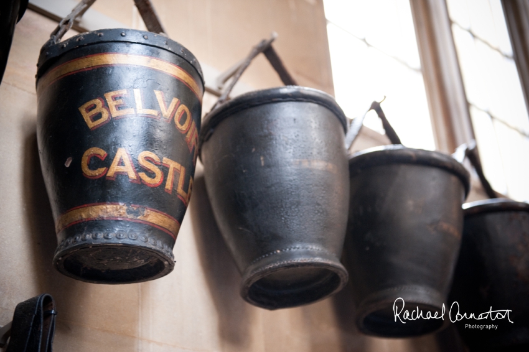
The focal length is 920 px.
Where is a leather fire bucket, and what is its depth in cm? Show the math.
Location: (117, 150)
Edge pixels: (115, 283), (119, 29)
Size in pixels = √((119 − 115)² + (283 − 29)²) = 254 px
True size ≈ 33.8 cm
Distance from the camera = focal length × true size ÷ size in pixels = 920 × 33.8 ÷ 254 = 122.4 cm
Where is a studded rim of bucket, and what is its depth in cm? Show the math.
Location: (112, 37)
Edge pixels: (42, 50), (186, 48)
Size in pixels = √((186 − 42)² + (50 − 48)²) = 144 px
True size ≈ 19.9 cm
Distance from the camera = focal length × true size ÷ size in pixels = 920 × 19.9 ÷ 144 = 127.1 cm
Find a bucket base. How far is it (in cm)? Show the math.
Location: (113, 252)
Edge pixels: (56, 251), (172, 254)
Size in pixels = √((172 − 56)² + (254 − 251)²) = 116 px
True size ≈ 15.2 cm
Distance from the camera = focal length × true size ÷ size in pixels = 920 × 15.2 ÷ 116 = 120.6 cm
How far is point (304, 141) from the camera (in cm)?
141.4
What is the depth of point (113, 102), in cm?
121.7
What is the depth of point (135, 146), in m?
1.204
